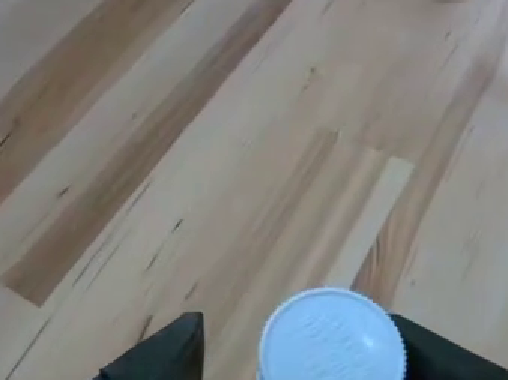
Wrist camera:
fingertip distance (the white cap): 2.7 centimeters
